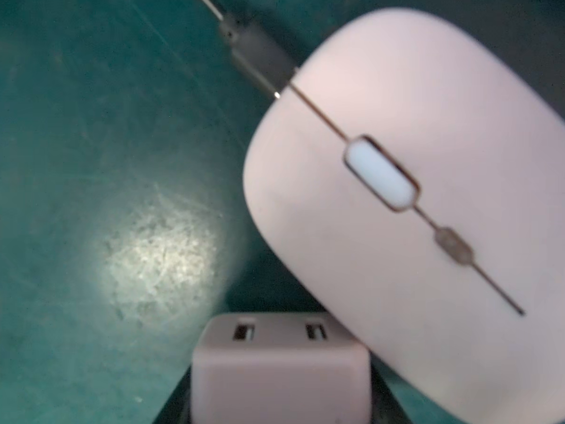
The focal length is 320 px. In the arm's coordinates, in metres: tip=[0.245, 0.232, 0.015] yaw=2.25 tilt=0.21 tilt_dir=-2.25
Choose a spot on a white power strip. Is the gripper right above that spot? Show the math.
White power strip: pixel (282, 385)
Where the gripper would land: (275, 388)
Gap right in the image ≈ 0.002 m
Gap up in the image ≈ 0.019 m
Image right, in the arm's axes = (cos(yaw), sin(yaw)) = (cos(2.25), sin(2.25)) = (-0.628, 0.778)
Image up, in the arm's axes = (-sin(yaw), cos(yaw)) = (-0.778, -0.628)
Move = gap right × image right + gap up × image up = 0.002 × (-0.628, 0.778) + 0.019 × (-0.778, -0.628) = (-0.016, -0.010) m
New position = tip + move = (0.245, 0.232) + (-0.016, -0.010) = (0.229, 0.222) m
Length of the move = √((-0.016)² + (-0.010)²) = 0.019 m
Lined up (within 0.02 m)? 0.019 < 0.02, so yes
